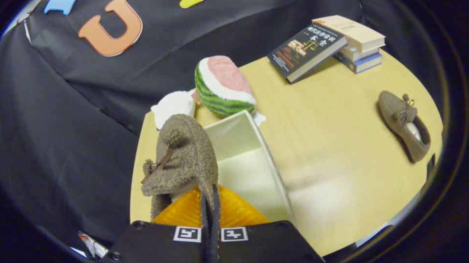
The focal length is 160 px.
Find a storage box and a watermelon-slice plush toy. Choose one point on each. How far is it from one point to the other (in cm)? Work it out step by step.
Storage box: pixel (249, 176), depth ≈ 31.7 cm
Watermelon-slice plush toy: pixel (223, 88), depth ≈ 39.3 cm
Gap across the image ≈ 23.8 cm
Depth gap = 39.3 - 31.7 = 7.6 cm
Total distance = √(gap across the image² + depth gap²) = √(23.8² + 7.6²) = 25.0 cm
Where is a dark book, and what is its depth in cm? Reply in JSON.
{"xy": [316, 42], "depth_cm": 37.3}
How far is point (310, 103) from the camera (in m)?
0.379
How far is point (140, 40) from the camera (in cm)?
55.9
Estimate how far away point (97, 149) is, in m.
0.674
